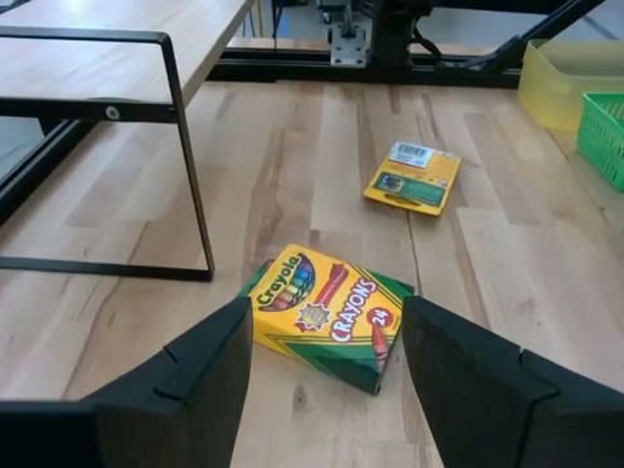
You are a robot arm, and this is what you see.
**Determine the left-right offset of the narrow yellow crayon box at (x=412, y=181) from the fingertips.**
10.3 centimeters right

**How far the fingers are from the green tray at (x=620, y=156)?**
42.3 centimeters

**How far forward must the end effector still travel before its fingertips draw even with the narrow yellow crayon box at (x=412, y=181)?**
29.5 centimeters

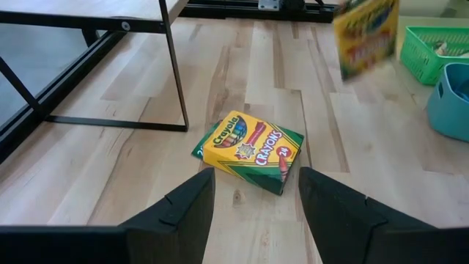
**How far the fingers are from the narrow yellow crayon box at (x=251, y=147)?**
15.5 centimeters

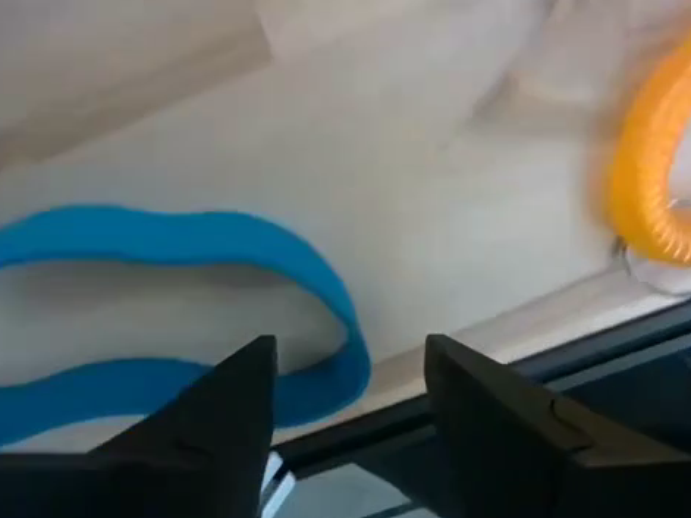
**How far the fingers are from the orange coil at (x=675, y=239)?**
7.5 centimeters

